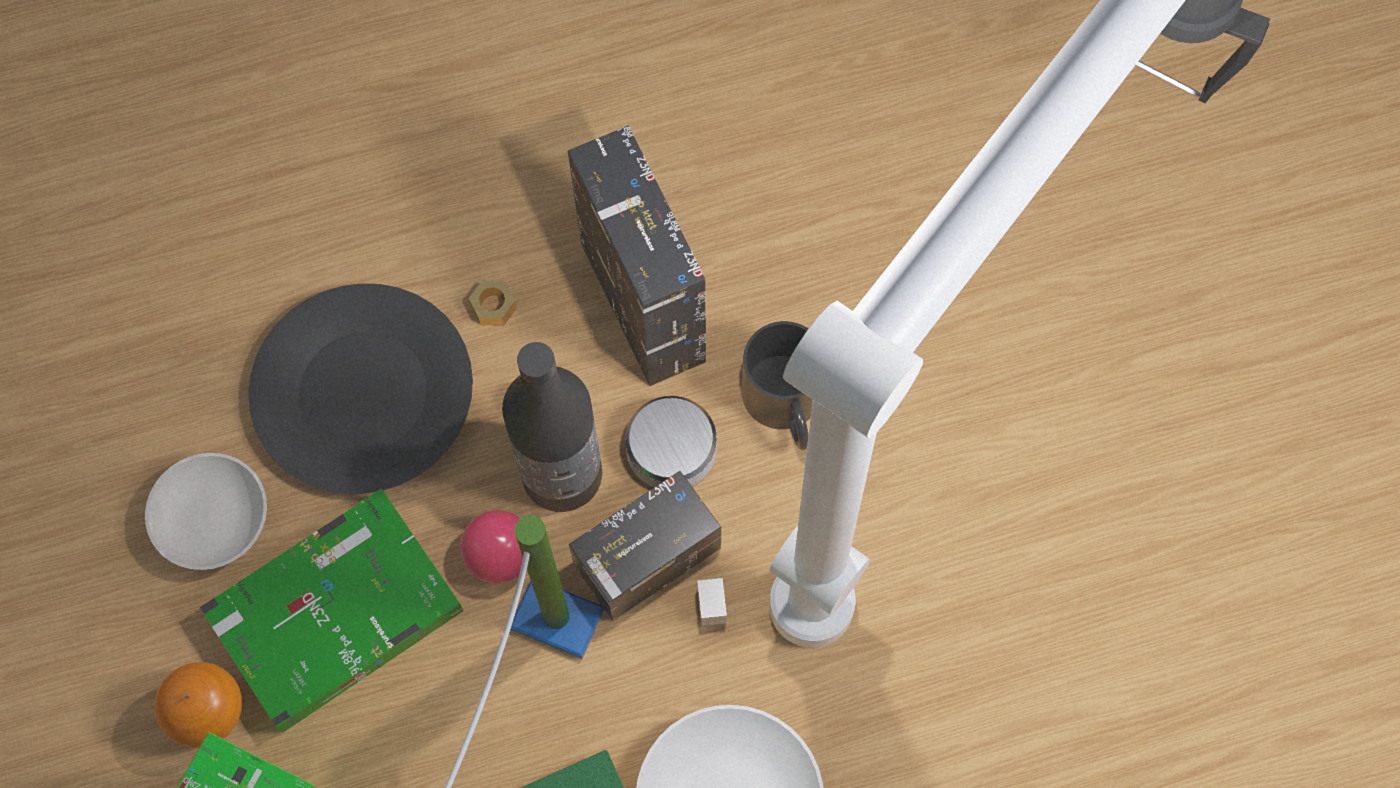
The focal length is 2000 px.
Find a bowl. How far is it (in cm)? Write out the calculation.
Location: (205, 511)
Endpoints: (154, 545), (257, 476)
Apparent span = sqrt((257 - 154)^2 + (545 - 476)^2) = 124 px
Actual span ≈ 11.1 cm
Distance from the camera = focal length * actual span / apparent span = 2000 * 11.1 / 124 = 179.0 cm
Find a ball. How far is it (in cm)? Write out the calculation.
Location: (492, 547)
Endpoints: (488, 511), (493, 582)
Apparent span = sqrt((493 - 488)^2 + (582 - 511)^2) = 71 px
Actual span ≈ 6.3 cm
Distance from the camera = focal length * actual span / apparent span = 2000 * 6.3 / 71 = 177.5 cm
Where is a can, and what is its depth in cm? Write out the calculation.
Location: (671, 440)
Endpoints: (625, 443), (716, 439)
Apparent span = sqrt((716 - 625)^2 + (443 - 439)^2) = 91 px
Actual span ≈ 8.4 cm
Distance from the camera = focal length * actual span / apparent span = 2000 * 8.4 / 91 = 184.6 cm
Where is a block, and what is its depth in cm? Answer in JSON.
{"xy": [712, 602], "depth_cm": 179.5}
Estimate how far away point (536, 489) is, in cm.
180.5
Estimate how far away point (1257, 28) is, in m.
1.522
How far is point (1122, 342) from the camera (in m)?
1.912
